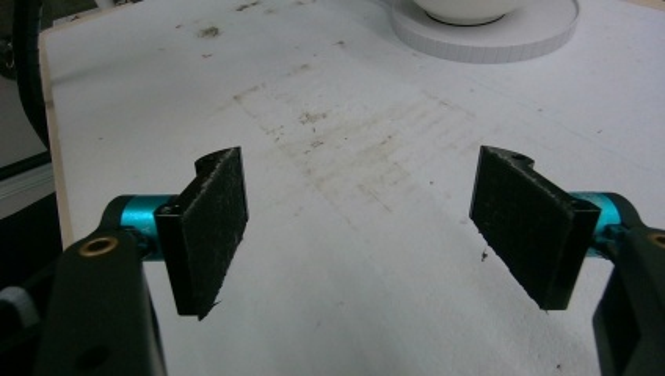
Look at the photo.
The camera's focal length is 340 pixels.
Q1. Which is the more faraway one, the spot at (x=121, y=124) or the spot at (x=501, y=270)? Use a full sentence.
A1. Comparing the spot at (x=501, y=270) and the spot at (x=121, y=124), the more distant object is the spot at (x=121, y=124).

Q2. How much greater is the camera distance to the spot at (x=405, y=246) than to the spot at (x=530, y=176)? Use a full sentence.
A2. From the viewpoint, the spot at (x=405, y=246) is farther than the spot at (x=530, y=176) by approximately 9.3cm.

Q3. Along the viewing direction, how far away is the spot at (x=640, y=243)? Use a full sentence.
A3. From the look of it, the spot at (x=640, y=243) is 6.8cm from the camera.

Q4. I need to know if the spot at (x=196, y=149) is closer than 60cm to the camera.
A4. yes

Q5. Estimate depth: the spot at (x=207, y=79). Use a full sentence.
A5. From the viewpoint of this photo, the spot at (x=207, y=79) is 31.6cm away.

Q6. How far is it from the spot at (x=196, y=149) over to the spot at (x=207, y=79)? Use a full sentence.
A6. The real-world distance between the spot at (x=196, y=149) and the spot at (x=207, y=79) is approximately 9.9cm.

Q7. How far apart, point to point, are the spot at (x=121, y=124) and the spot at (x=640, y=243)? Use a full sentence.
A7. The distance from the spot at (x=121, y=124) to the spot at (x=640, y=243) is 32.9cm.

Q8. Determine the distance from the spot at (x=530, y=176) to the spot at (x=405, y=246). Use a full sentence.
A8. Taking depth into account, the spot at (x=530, y=176) and the spot at (x=405, y=246) are 10.0cm apart.

